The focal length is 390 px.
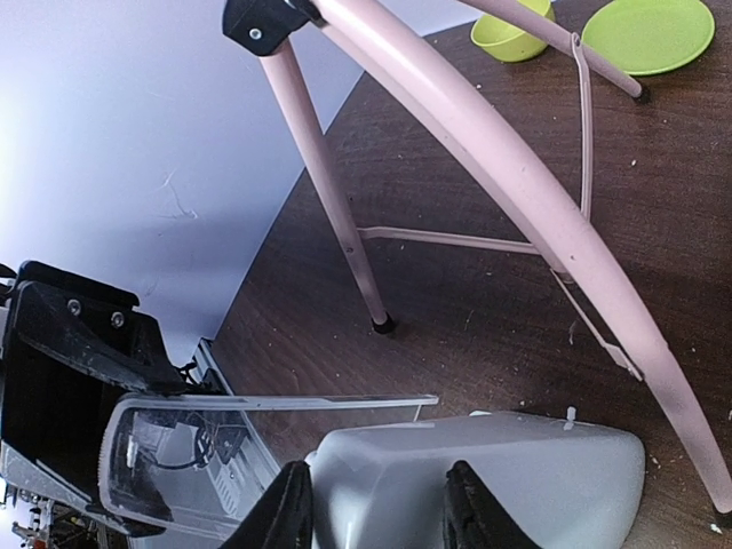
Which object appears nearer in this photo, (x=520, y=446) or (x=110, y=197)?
(x=520, y=446)

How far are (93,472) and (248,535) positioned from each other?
0.345ft

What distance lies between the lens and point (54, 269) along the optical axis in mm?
136

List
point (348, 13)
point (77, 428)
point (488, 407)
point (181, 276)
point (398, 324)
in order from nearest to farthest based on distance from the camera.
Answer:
point (348, 13) → point (77, 428) → point (488, 407) → point (398, 324) → point (181, 276)

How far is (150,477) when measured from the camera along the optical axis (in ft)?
0.30

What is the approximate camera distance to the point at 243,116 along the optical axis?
0.68m

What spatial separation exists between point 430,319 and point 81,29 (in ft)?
2.41

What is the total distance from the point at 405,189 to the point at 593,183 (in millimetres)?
221

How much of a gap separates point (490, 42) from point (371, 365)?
40.2 centimetres

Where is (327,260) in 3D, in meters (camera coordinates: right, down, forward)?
(-0.056, -0.014, 0.494)

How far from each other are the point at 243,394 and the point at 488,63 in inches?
21.89

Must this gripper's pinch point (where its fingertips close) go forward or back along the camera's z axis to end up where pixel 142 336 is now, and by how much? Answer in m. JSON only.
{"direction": "forward", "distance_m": 0.044}

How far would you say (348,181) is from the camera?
0.54 metres

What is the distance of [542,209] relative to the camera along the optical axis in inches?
3.44

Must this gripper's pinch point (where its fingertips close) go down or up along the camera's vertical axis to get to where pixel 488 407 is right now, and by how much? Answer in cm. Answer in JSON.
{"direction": "down", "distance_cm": 4.6}

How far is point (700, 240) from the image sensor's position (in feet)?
0.64

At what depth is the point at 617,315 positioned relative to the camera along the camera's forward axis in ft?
0.31

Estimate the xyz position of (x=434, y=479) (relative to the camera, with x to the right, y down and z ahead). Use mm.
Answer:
(16, 52, 86)

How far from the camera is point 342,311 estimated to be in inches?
16.96

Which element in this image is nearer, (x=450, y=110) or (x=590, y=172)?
(x=450, y=110)

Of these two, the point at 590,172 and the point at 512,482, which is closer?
the point at 512,482

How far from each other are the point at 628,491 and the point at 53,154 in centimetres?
82.3

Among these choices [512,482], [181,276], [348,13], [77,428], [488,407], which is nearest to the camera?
[348,13]

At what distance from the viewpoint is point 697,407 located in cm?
9.8

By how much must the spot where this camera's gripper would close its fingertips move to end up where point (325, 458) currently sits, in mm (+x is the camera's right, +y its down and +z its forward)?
(-14, -5, 2)

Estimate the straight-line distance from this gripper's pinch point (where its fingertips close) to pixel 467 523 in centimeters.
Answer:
3.1

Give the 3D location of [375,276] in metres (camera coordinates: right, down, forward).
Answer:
(0.005, 0.005, 0.417)
